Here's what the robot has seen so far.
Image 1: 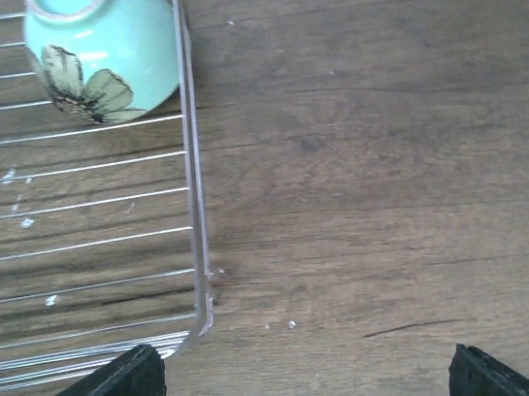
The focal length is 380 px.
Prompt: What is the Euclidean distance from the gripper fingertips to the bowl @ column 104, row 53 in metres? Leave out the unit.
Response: 0.251

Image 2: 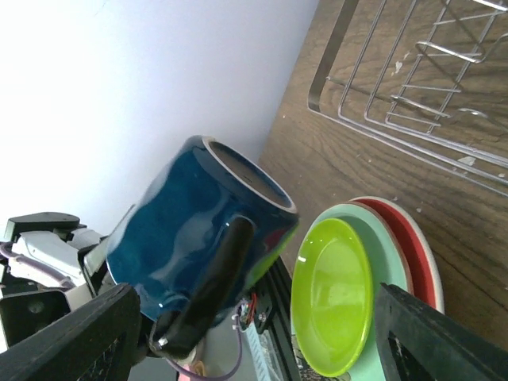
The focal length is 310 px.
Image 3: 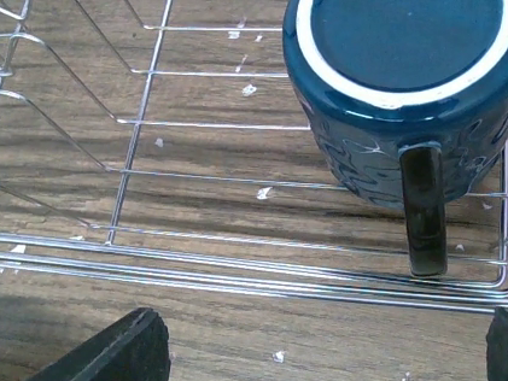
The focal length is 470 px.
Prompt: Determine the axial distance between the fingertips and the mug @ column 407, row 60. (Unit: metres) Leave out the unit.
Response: 0.076

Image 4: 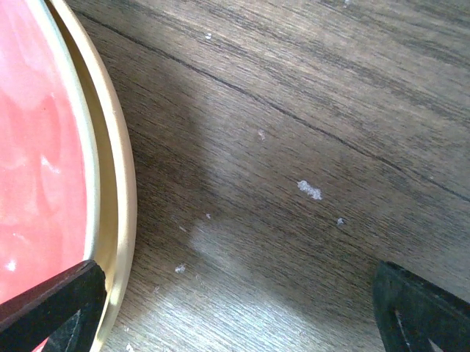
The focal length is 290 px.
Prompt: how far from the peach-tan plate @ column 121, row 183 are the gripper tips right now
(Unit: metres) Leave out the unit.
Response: 0.049

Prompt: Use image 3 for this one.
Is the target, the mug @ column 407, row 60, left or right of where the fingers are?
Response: right

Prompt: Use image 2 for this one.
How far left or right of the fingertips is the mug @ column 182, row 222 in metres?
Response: left by 0.036

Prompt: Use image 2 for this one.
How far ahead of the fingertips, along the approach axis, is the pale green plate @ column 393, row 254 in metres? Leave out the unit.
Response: 0.127

